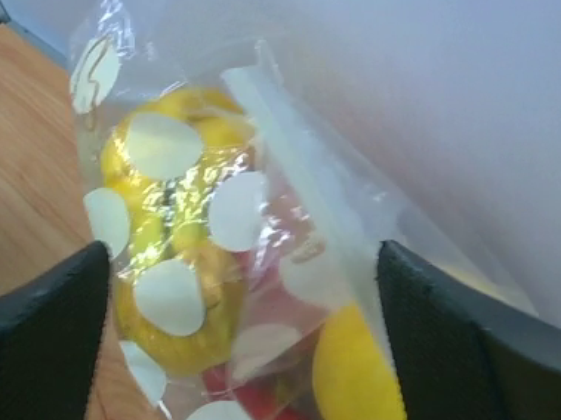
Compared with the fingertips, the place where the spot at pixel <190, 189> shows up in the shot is higher.
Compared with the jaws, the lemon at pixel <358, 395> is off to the right.
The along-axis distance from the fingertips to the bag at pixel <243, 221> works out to 2.9 centimeters.
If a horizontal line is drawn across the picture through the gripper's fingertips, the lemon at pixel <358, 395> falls below it.
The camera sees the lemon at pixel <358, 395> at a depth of 18.1 centimeters.
